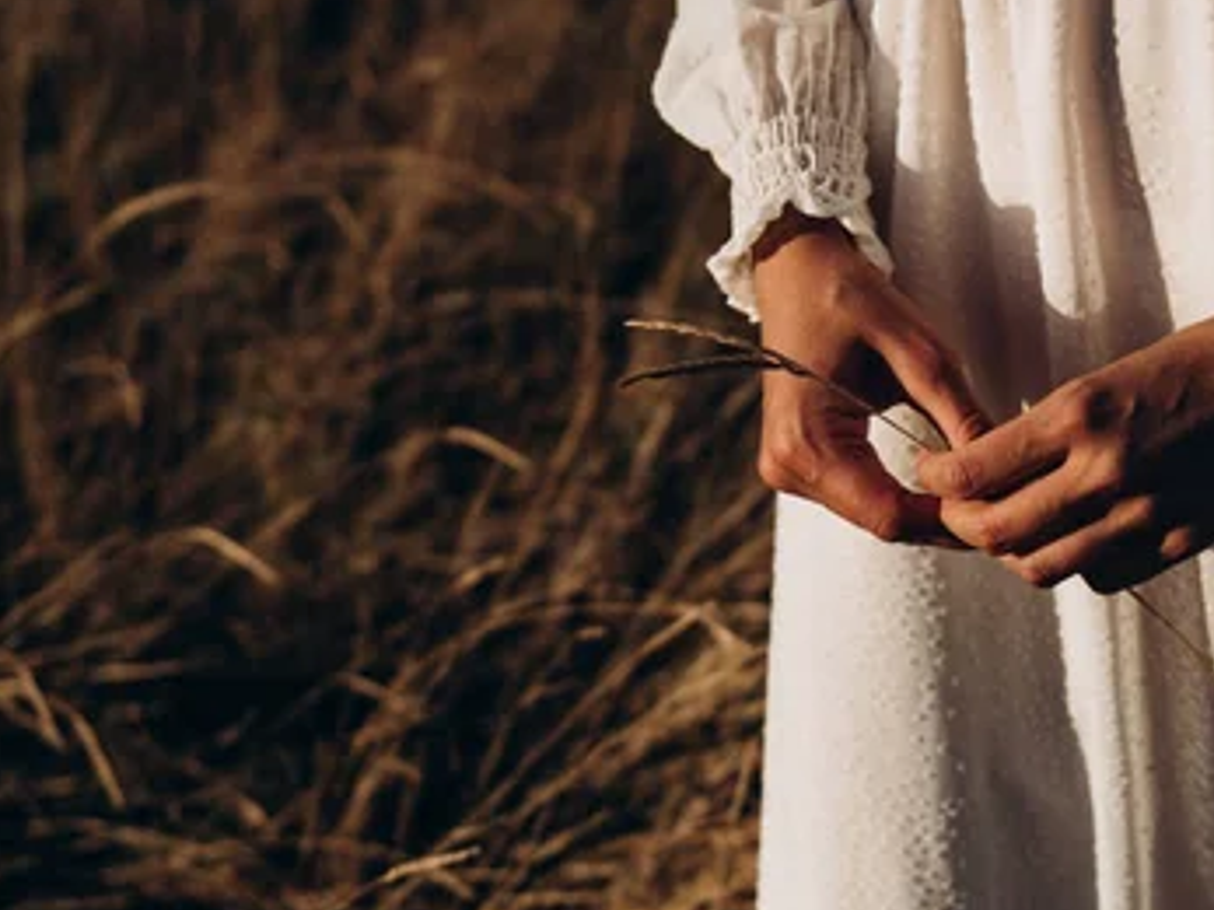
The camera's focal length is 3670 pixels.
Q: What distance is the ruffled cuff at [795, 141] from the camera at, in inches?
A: approximately 52.0 inches
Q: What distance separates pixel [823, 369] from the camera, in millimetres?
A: approximately 1299 millimetres
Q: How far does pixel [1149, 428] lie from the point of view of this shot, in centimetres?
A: approximately 121.6 centimetres
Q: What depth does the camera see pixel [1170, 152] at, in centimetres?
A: approximately 129.6 centimetres
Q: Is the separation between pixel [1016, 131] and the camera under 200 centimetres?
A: yes
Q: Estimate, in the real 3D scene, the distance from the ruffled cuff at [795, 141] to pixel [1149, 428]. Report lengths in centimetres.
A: approximately 18.8 centimetres
